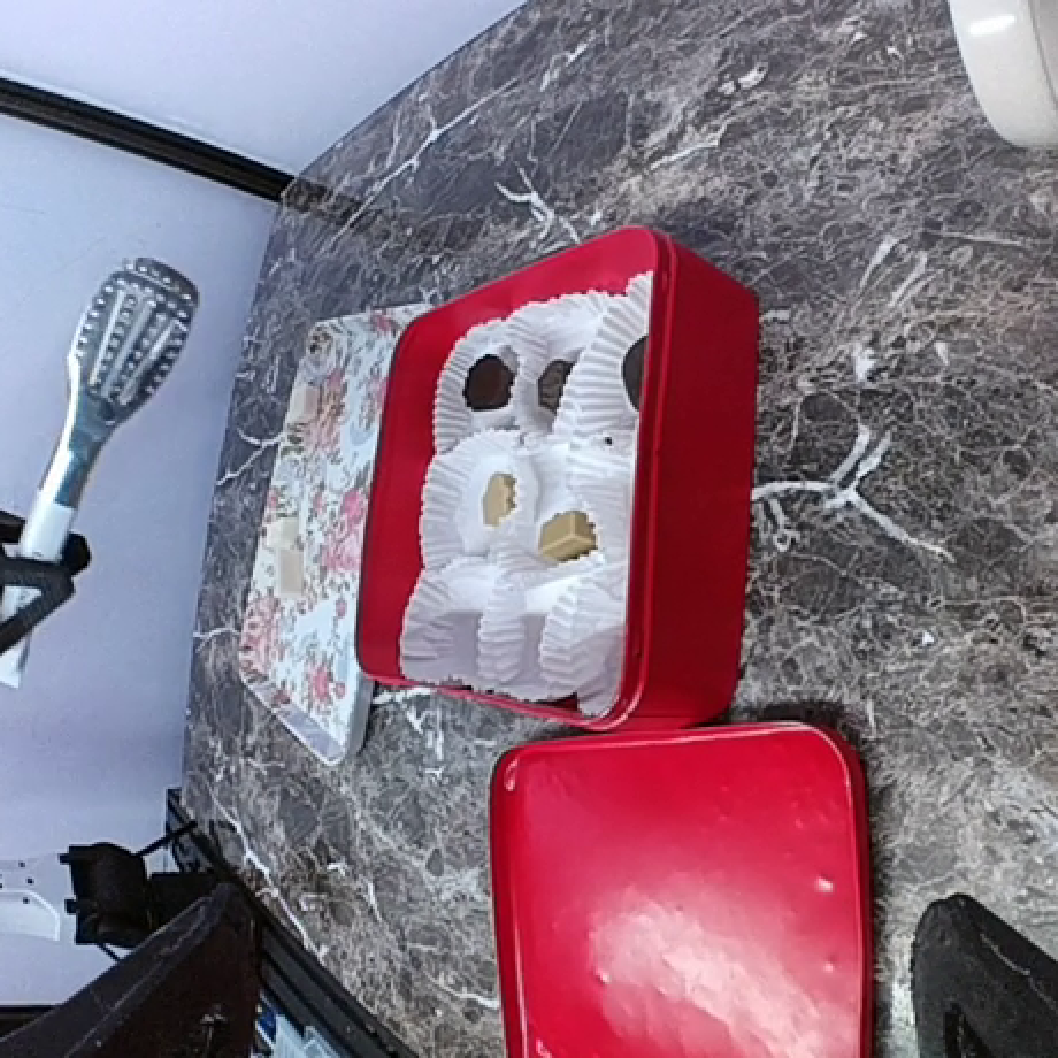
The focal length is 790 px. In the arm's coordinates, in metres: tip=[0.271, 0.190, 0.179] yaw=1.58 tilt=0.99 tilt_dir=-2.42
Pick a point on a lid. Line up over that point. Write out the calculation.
Lid: pixel (681, 872)
Going straight down, the gripper lands at: (980, 815)
Gap right in the image ~ -0.117 m
Gap up in the image ~ -0.024 m
Image right, in the arm's axes = (cos(yaw), sin(yaw)) = (cos(1.58), sin(1.58)) = (-0.009, 1.000)
Image up, in the arm's axes = (-sin(yaw), cos(yaw)) = (-1.000, -0.009)
Move = gap right * image right + gap up * image up = -0.117 * (-0.009, 1.000) + (-0.024) * (-1.000, -0.009) = (0.025, -0.117) m
Goal = tip + move = (0.271, 0.190) + (0.025, -0.117) = (0.296, 0.073) m
Length of the move = sqrt(0.025**2 + (-0.117)**2) = 0.120 m
Lined up before moving (within 0.02 m)? 0.120 >= 0.02, so no
